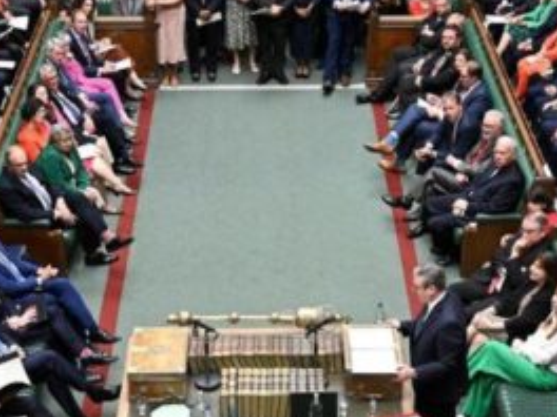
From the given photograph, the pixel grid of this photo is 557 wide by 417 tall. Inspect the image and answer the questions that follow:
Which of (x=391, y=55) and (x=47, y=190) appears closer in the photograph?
(x=47, y=190)

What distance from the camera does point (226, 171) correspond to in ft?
36.7

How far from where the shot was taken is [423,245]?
1004cm

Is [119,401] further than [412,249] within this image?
No

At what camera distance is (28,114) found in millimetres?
9800

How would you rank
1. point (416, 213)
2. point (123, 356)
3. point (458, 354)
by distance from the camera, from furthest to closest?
point (416, 213) > point (123, 356) > point (458, 354)

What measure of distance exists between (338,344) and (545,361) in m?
1.17

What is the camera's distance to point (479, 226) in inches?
369

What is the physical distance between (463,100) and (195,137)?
2576 millimetres

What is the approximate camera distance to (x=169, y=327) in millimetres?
7781

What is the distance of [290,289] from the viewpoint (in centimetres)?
935

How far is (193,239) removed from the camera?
10.1m

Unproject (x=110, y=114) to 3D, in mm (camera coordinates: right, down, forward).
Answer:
(-1409, -788, 11171)

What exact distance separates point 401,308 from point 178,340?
219 centimetres

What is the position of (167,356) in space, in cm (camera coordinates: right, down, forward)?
(-61, 82, 735)

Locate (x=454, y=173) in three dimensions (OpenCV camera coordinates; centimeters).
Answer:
(133, -26, 1013)

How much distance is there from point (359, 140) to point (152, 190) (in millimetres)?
2032

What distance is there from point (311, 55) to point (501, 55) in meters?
2.34

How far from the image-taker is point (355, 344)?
750 centimetres

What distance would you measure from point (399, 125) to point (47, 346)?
4115mm

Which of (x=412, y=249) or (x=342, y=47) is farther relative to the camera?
(x=342, y=47)

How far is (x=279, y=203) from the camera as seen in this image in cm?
1064

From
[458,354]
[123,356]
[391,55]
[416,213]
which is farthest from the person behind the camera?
[391,55]
